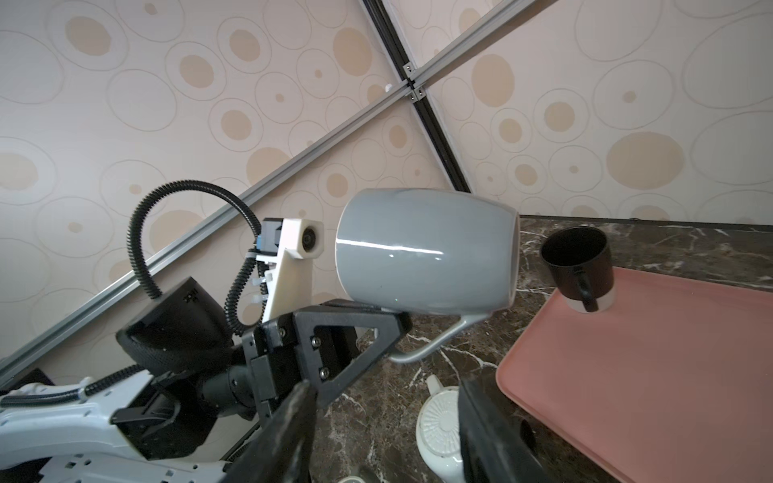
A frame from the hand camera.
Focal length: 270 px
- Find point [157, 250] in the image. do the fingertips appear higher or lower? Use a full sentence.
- In the image, the fingertips appear lower than point [157, 250].
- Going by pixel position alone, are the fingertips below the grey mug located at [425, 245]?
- Yes.
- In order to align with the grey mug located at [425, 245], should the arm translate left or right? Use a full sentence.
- In this image, the grey mug located at [425, 245] sits on the gripper's right.
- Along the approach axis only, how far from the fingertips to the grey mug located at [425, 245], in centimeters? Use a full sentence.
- In the pointing direction, the distance still to close between the jaws and the grey mug located at [425, 245] is 7.5 centimeters.
